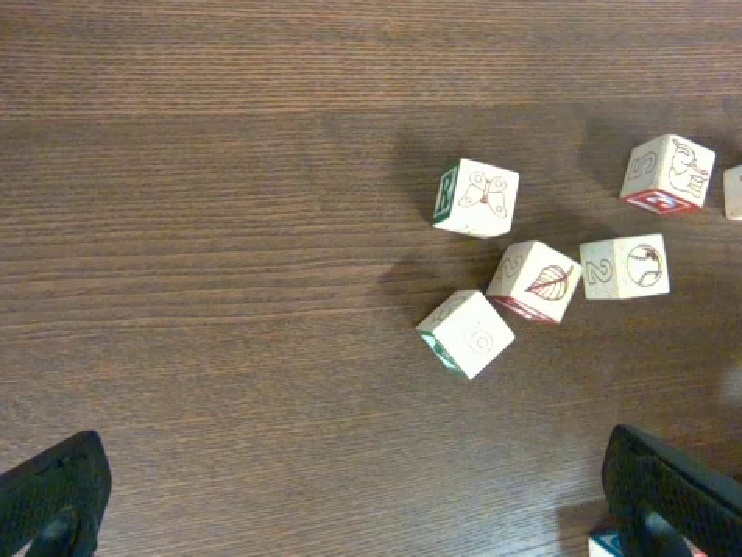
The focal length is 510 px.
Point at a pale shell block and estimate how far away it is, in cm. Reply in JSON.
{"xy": [537, 276], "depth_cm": 24.2}
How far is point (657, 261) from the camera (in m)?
0.255
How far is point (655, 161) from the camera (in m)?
0.263
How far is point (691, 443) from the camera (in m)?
0.288
